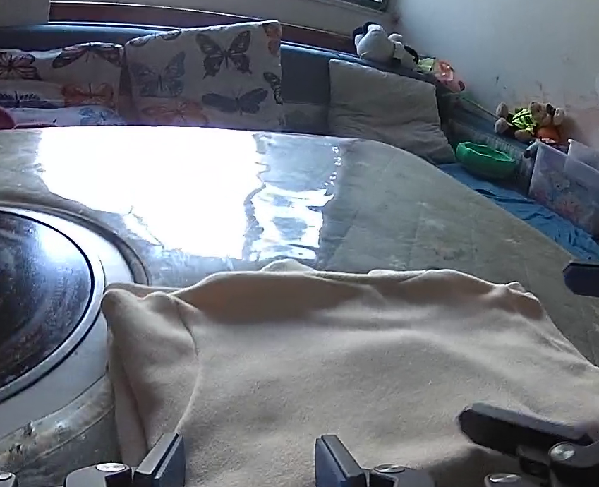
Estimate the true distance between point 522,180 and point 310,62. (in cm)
approx 101 centimetres
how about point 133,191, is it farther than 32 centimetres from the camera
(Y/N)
Y.
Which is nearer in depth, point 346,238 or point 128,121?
That's point 346,238.
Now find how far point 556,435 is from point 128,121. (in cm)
Around 175 centimetres.
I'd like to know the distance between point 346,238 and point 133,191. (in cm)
Looks like 17 centimetres.
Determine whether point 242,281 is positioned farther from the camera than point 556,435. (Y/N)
Y.
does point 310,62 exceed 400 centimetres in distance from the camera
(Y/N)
N.
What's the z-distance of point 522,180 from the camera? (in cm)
It's 208 centimetres away.
